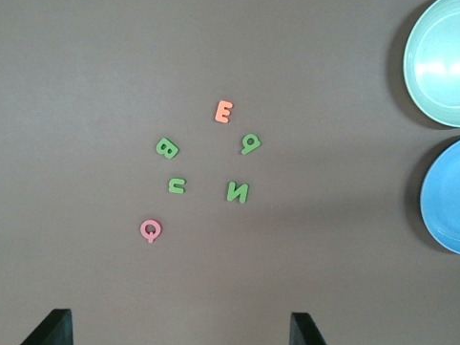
Query: Should the gripper head left in the camera's view if it wants to get sideways closer to the green n-shaped letter at x=235, y=191?
Result: No.
Query: Scanning the photo from top to bottom, do you reach the orange letter at x=224, y=105 after the green n-shaped letter at x=235, y=191?
Result: No.
Query: If the gripper and the green n-shaped letter at x=235, y=191 were listed in the camera's left-to-right order, would the green n-shaped letter at x=235, y=191 come first?
Result: No.
